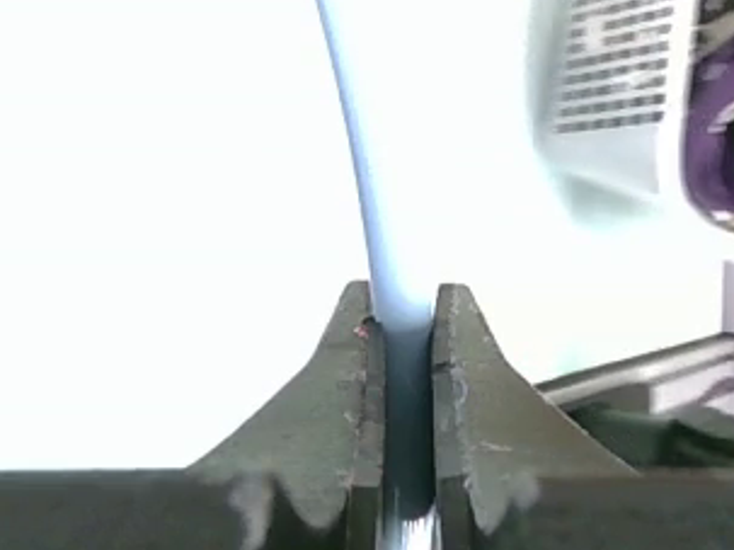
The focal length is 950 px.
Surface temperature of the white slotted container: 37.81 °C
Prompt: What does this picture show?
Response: A close-up wrist-camera view shows two dark gripper fingers around a long, thin bluish object above a bright white surface, with a slotted white container at the upper right.

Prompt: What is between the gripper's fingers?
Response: A long, thin bluish object

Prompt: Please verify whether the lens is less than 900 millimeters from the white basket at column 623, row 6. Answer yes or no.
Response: Yes

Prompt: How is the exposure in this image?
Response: Overexposed, with washed-out whites

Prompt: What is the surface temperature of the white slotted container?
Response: The white slotted container's surface temperature is 37.81 °C.

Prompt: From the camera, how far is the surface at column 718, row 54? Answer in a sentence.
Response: The distance between the lens and the surface at column 718, row 54 is 525 millimeters.

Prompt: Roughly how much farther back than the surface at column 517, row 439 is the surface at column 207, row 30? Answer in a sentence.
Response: With the surface at column 517, row 439 set to zero depth, the surface at column 207, row 30 sits at 300 millimeters.

